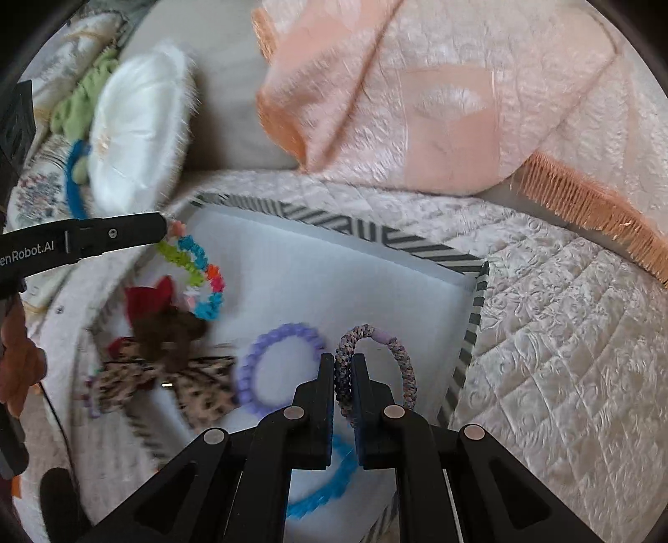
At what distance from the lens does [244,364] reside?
7.00 inches

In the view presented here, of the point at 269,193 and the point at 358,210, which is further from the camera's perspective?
the point at 269,193

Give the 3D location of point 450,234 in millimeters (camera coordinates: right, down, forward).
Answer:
(109, -60, 224)

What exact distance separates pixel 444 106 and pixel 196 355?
1.010ft

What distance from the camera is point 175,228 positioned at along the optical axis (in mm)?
147

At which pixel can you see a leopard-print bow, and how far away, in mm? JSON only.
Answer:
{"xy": [196, 388], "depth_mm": 149}

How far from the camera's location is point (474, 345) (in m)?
0.12

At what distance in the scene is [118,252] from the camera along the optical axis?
33.1cm

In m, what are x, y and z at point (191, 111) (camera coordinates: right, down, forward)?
(-0.228, -0.292, 0.281)

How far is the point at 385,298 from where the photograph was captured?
190 millimetres

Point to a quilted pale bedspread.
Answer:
(563, 334)

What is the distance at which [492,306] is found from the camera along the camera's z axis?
6.90 inches

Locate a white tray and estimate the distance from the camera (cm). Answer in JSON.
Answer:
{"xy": [334, 272], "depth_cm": 21.1}

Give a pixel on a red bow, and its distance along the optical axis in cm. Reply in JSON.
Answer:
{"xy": [150, 292], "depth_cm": 20.5}

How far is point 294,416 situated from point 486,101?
10.41 inches

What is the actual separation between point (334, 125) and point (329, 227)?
14.0cm

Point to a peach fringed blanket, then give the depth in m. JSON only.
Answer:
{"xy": [417, 104], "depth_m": 0.194}

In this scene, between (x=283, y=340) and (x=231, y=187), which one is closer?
(x=283, y=340)

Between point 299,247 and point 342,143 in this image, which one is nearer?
point 299,247

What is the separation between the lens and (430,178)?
0.791ft

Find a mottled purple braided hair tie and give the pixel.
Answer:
(400, 359)

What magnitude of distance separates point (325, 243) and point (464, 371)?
0.527 feet

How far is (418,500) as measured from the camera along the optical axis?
40 mm
